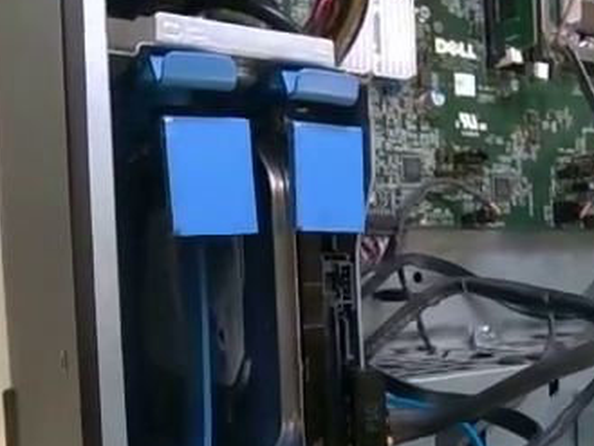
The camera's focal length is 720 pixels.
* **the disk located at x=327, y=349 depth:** 17.7 centimeters
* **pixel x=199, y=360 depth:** 20.0 centimeters
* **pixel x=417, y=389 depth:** 22.7 centimeters
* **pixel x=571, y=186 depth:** 40.5 centimeters
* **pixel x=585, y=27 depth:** 41.6 centimeters
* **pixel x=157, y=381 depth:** 22.7 centimeters
